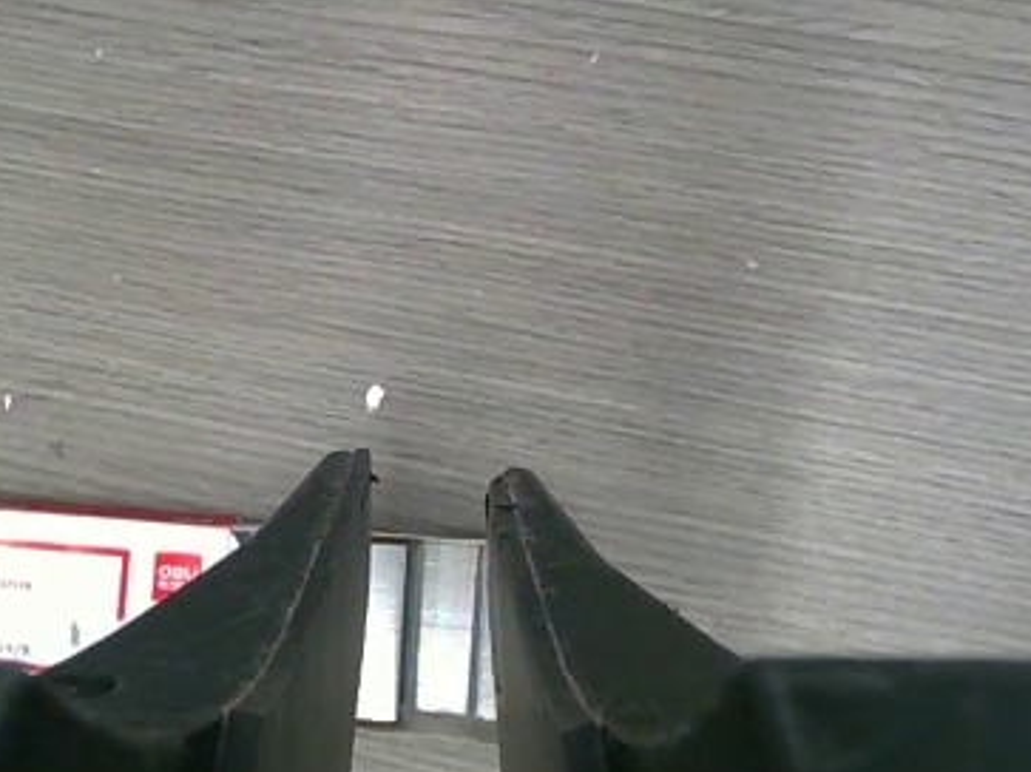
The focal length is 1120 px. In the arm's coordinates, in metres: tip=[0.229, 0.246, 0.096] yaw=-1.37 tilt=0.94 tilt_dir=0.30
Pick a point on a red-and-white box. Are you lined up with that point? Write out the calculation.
Red-and-white box: at (21, 583)
Going straight down, the gripper lands at: (483, 465)
Gap right in the picture ≈ -0.093 m
Gap up in the picture ≈ -0.025 m
Picture right, in the arm's axes = (cos(yaw), sin(yaw)) = (cos(-1.37), sin(-1.37)) = (0.199, -0.980)
Picture up, in the arm's axes = (-sin(yaw), cos(yaw)) = (0.980, 0.199)
Move = gap right × picture right + gap up × picture up = -0.093 × (0.199, -0.980) + (-0.025) × (0.980, 0.199) = (-0.043, 0.086) m
New position = tip + move = (0.229, 0.246) + (-0.043, 0.086) = (0.186, 0.332) m
Length of the move = √((-0.043)² + 0.086²) = 0.096 m
Lined up (within 0.02 m)? 0.096 ≥ 0.02, so no
